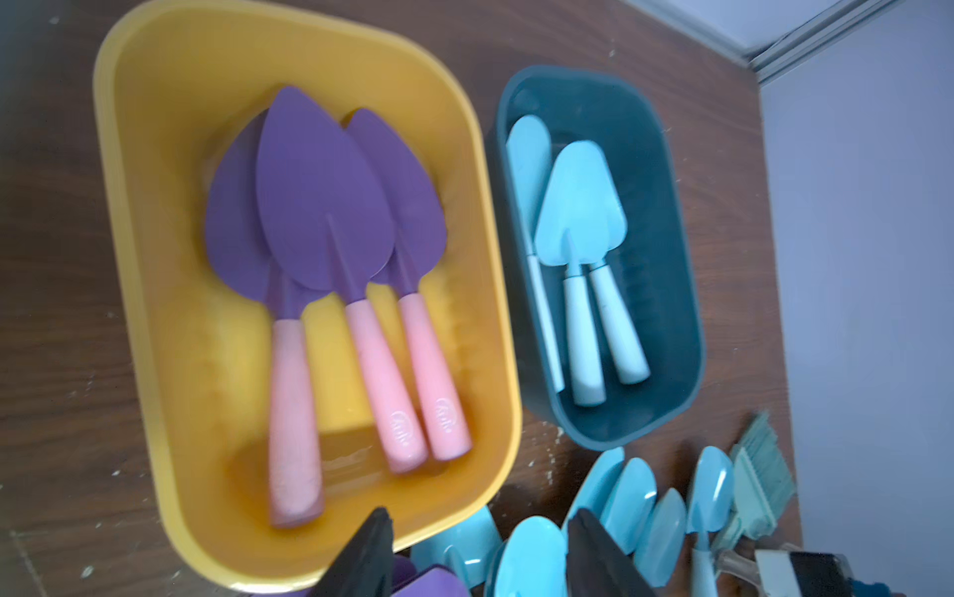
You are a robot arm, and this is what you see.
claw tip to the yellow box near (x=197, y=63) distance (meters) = 0.223
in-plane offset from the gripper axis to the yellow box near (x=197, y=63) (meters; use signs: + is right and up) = -0.135, 0.116
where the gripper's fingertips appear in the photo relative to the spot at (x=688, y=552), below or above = above
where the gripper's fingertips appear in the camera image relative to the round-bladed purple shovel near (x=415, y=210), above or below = below
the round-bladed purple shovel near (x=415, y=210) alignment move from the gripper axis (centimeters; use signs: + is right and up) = -4.0, 4.5
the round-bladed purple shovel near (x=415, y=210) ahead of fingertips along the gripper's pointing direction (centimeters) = 16.1
